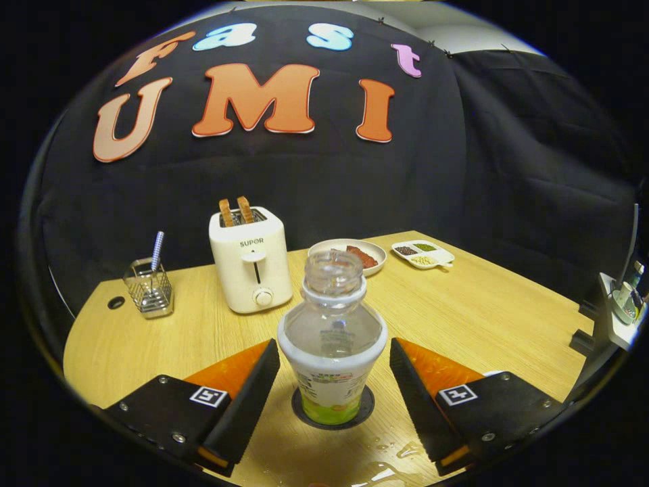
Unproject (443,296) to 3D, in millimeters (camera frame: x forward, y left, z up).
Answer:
(393, -242, -122)

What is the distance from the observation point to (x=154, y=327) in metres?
0.25

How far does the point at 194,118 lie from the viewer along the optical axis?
1.281ft

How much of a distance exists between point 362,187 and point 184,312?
622 millimetres

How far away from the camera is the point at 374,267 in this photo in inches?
18.44

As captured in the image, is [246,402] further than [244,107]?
No

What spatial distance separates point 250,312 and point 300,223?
1.193 feet

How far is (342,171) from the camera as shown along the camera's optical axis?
0.63m

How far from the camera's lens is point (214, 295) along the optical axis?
14.20 inches

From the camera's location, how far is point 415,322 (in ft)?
1.06

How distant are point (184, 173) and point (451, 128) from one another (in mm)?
1077

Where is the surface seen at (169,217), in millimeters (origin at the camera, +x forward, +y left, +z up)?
(453, 388, 79)

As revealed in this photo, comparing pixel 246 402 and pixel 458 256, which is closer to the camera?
pixel 246 402

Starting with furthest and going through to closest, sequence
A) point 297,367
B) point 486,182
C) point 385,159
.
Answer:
1. point 486,182
2. point 385,159
3. point 297,367

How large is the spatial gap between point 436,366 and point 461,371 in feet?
0.05

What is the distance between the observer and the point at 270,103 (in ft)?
1.51

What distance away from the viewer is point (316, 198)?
2.049 ft

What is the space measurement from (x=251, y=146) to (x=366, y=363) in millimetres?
568

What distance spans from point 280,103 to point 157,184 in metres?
0.39

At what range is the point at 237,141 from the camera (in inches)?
18.47

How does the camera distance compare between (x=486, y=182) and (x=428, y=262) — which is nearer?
(x=428, y=262)

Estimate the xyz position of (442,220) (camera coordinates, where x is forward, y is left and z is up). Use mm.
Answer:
(934, -551, 131)

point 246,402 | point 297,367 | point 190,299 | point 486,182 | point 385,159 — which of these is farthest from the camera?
point 486,182
